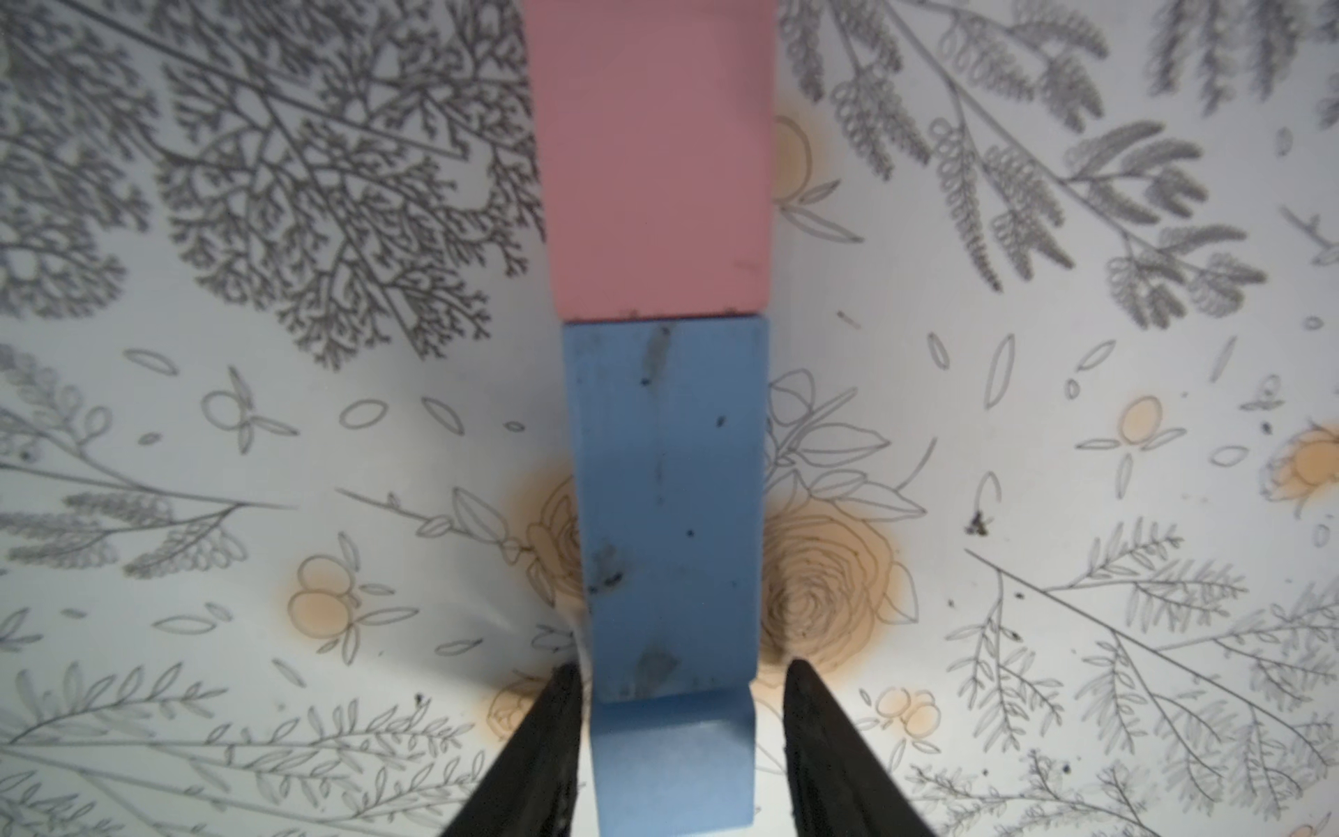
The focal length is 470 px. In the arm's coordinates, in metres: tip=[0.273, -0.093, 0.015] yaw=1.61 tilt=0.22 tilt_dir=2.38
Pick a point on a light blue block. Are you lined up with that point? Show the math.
Light blue block: pixel (667, 381)
Where the gripper would land: (676, 681)
Error right in the image ≈ -0.003 m
Error up in the image ≈ 0.061 m
Image right, in the arm's axes = (cos(yaw), sin(yaw)) = (cos(1.61), sin(1.61)) = (-0.039, 0.999)
Image up, in the arm's axes = (-sin(yaw), cos(yaw)) = (-0.999, -0.039)
Move = error right × image right + error up × image up = -0.003 × (-0.039, 0.999) + 0.061 × (-0.999, -0.039) = (-0.061, -0.005) m
Goal = tip + move = (0.273, -0.093) + (-0.061, -0.005) = (0.212, -0.098) m
Length of the move = √((-0.061)² + (-0.005)²) = 0.061 m
Lined up (within 0.02 m)? 0.061 ≥ 0.02, so no
